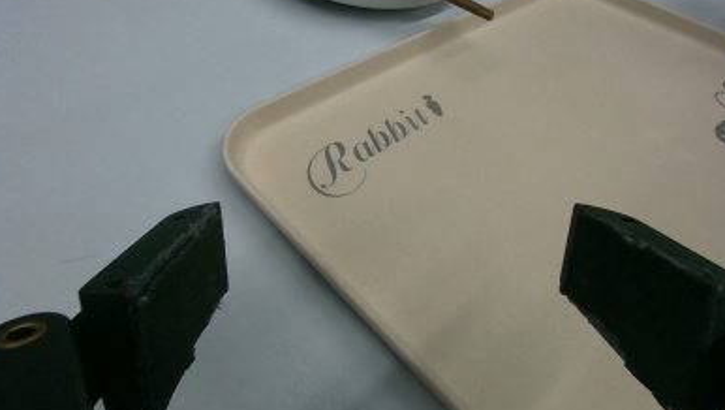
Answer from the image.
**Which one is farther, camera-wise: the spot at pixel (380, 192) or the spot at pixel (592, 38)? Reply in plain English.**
That would be the spot at pixel (592, 38).

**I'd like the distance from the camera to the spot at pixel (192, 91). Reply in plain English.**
245 millimetres, roughly.

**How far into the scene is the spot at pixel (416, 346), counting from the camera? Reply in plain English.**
Looks like 158 millimetres.

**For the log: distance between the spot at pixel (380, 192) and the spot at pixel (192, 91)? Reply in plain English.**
Just about 134 millimetres.

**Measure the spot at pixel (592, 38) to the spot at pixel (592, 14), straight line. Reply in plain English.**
Just about 46 millimetres.

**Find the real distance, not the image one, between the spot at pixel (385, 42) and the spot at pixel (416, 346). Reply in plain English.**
That's roughly 222 millimetres.

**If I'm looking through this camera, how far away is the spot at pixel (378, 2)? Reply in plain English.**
I'd estimate 291 millimetres.

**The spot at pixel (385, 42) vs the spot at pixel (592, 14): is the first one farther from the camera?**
no

